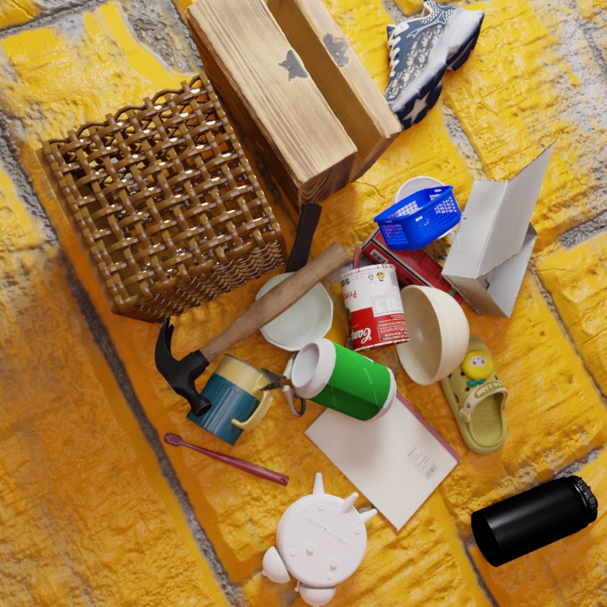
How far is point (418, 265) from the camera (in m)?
1.183
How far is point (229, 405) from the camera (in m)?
1.039
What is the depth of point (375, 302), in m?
1.117
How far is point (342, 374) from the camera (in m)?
1.067
